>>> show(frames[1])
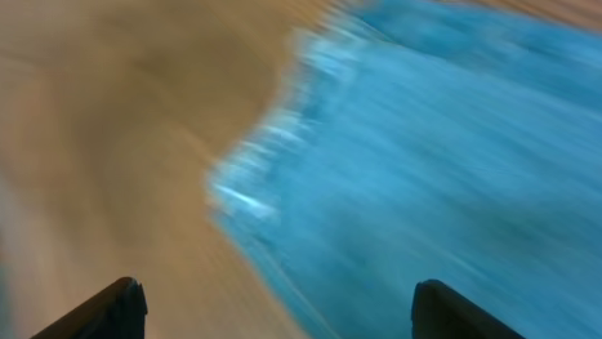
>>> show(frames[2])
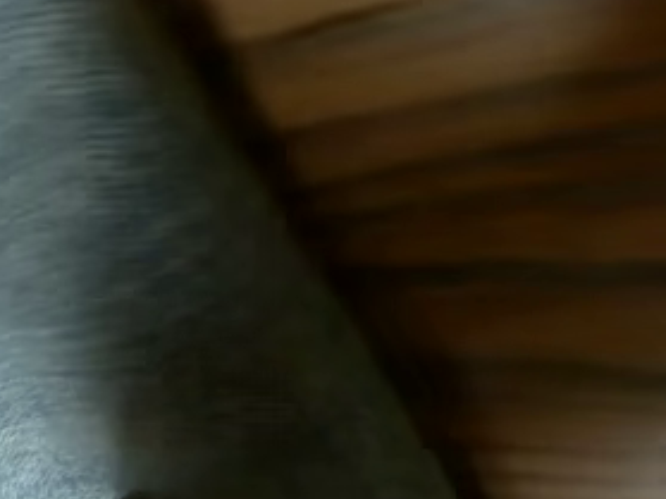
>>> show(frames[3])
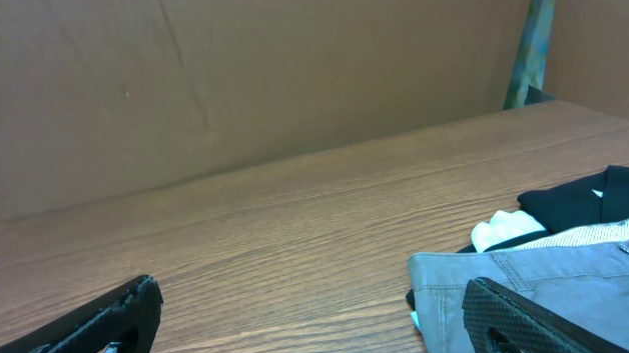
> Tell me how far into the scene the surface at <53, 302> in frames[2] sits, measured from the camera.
79 millimetres
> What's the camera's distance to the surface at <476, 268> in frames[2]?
69 millimetres
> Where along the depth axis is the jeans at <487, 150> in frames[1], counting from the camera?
237 millimetres
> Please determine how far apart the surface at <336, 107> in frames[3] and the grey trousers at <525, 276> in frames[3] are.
434 millimetres
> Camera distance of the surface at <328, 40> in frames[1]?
311 millimetres
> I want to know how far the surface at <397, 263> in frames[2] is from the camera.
71 millimetres
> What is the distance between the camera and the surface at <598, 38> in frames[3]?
543 millimetres
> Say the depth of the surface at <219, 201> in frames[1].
315 millimetres
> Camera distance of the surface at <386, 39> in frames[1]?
286 millimetres
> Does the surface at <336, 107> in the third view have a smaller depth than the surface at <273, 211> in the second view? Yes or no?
no
